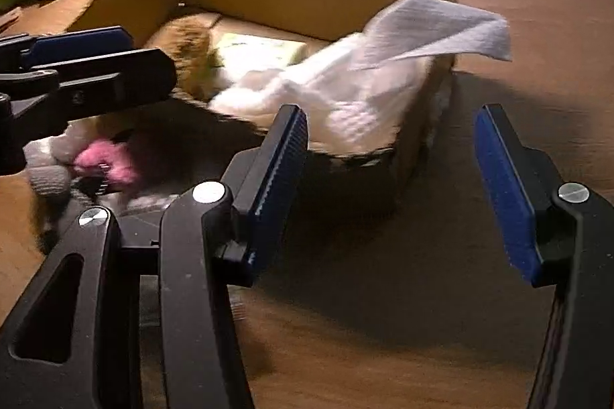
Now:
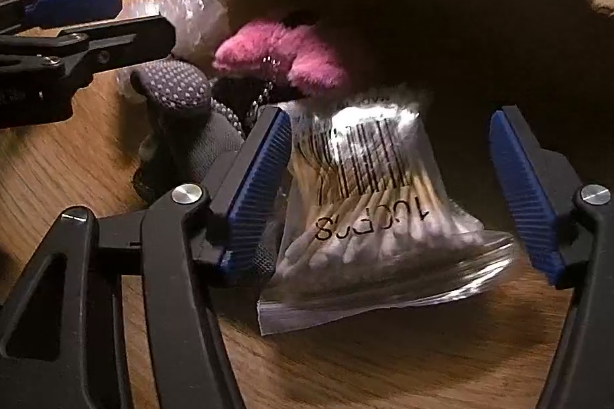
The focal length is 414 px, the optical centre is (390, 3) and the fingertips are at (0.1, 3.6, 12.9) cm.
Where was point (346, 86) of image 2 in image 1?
[139, 183]
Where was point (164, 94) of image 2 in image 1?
[44, 187]
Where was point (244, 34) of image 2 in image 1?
[91, 148]
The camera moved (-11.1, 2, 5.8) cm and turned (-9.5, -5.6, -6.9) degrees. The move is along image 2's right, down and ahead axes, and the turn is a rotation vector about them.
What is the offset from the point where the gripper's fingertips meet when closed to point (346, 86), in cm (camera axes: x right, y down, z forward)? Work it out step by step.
Match in image 1: (139, 183)
Lens distortion: too large to triangulate
Estimated depth ~ 14.6 cm
Right of the camera = (x - centre x) * depth / focal length = (346 - 390) * 14.6 / 414 = -1.6 cm
Down from the camera = (y - centre y) * depth / focal length = (86 - 3) * 14.6 / 414 = 2.9 cm
From the fingertips = (right, down, depth) - fingertips = (-1.6, 2.9, 14.6) - (0.1, 3.6, 12.9) = (-1.7, -0.7, 1.7) cm
Between the fingers? no
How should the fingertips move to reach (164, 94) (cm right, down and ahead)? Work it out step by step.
Match in image 1: (44, 187)
Lens distortion: too large to triangulate
Estimated depth ~ 12.5 cm
Right of the camera ~ -7.8 cm
Down from the camera ~ 3.1 cm
From the fingertips = (right, down, depth) - fingertips = (-7.8, 3.1, 12.5) - (0.1, 3.6, 12.9) = (-7.9, -0.5, -0.4) cm
Between the fingers? no
